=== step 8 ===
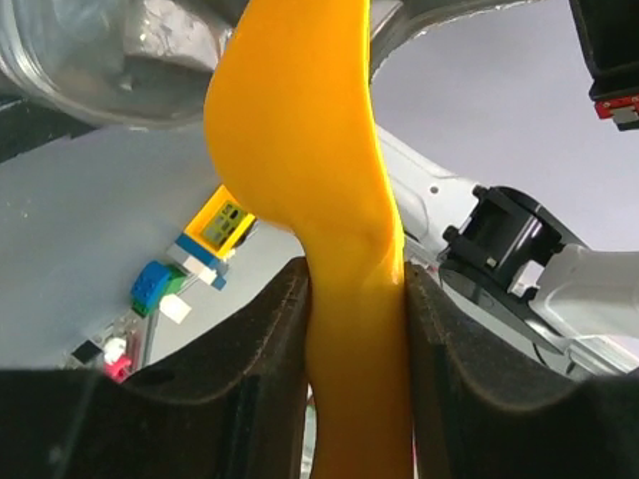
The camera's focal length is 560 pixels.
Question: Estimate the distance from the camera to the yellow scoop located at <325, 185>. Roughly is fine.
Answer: about 123 millimetres

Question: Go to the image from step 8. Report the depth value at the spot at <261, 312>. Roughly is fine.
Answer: about 104 millimetres

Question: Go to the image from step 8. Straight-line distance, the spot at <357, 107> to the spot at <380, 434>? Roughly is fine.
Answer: about 69 millimetres

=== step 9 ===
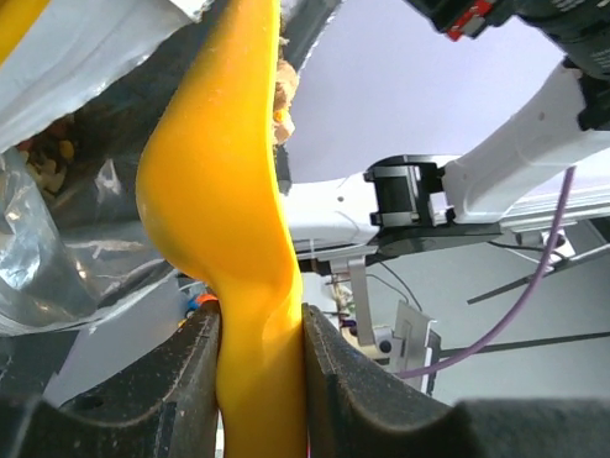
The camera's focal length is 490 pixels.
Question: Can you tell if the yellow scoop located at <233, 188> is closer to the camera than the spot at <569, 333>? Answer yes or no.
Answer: yes

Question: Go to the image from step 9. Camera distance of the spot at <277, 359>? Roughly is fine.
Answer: about 119 millimetres

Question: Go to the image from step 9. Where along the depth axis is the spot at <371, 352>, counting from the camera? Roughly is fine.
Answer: about 920 millimetres

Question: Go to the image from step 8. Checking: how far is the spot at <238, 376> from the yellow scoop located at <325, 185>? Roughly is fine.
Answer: about 58 millimetres

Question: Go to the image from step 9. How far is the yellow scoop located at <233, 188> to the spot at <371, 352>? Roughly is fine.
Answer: about 845 millimetres

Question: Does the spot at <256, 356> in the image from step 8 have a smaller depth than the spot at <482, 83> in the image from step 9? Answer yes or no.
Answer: yes

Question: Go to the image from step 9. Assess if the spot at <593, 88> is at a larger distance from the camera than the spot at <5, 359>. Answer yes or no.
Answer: no

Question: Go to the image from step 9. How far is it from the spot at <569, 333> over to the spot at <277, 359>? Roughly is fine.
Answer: about 3350 millimetres

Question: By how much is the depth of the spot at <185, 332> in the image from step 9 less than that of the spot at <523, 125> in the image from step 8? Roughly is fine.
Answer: 583 millimetres

